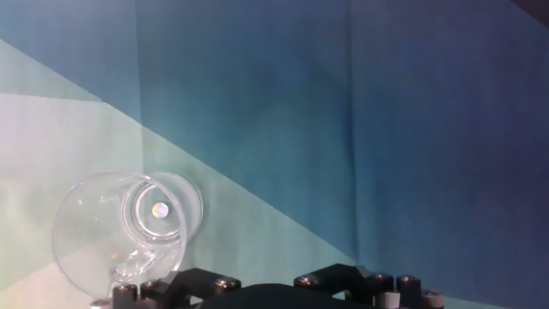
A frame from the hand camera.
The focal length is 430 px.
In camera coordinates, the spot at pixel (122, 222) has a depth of 40.7 cm.
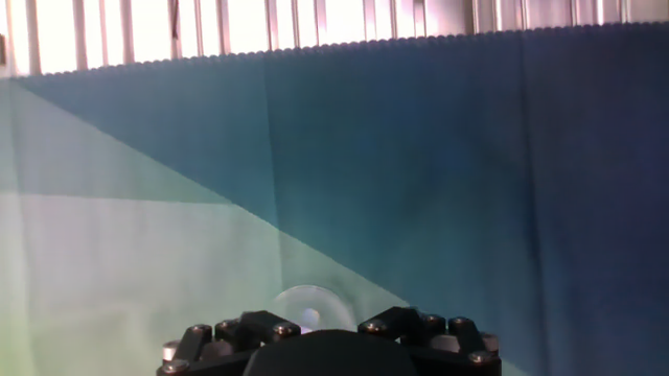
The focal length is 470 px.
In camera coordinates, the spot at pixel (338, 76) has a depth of 36.9 cm.
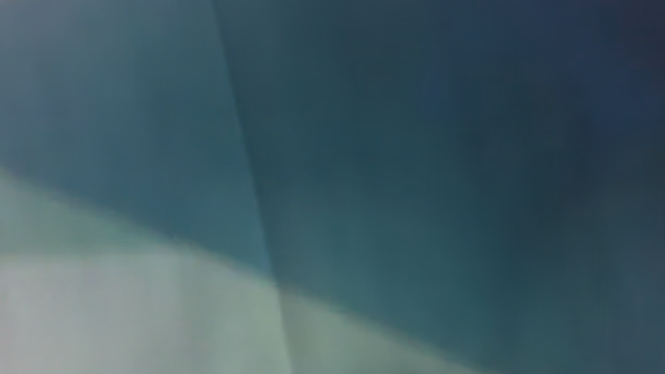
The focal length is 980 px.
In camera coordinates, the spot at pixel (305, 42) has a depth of 37.1 cm.
